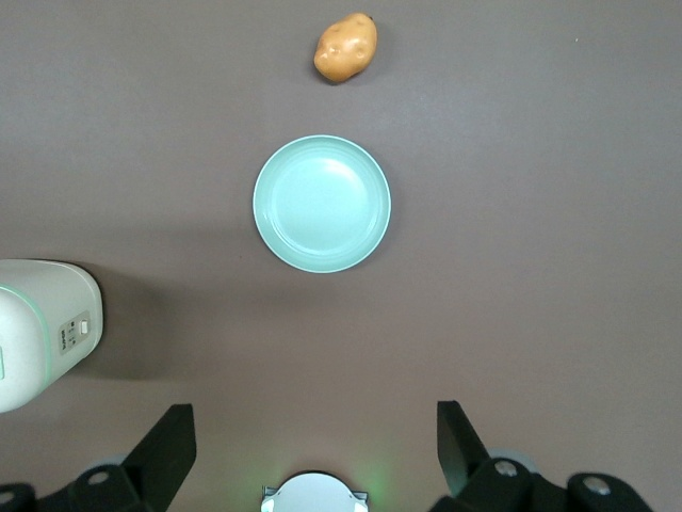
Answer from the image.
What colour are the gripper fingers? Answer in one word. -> Black
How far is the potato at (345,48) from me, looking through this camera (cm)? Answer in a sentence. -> The camera is 52.2 centimetres from the potato at (345,48).
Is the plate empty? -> Yes, the plate is empty.
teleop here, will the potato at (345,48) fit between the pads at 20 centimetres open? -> Yes.
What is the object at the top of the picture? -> It is a potato.
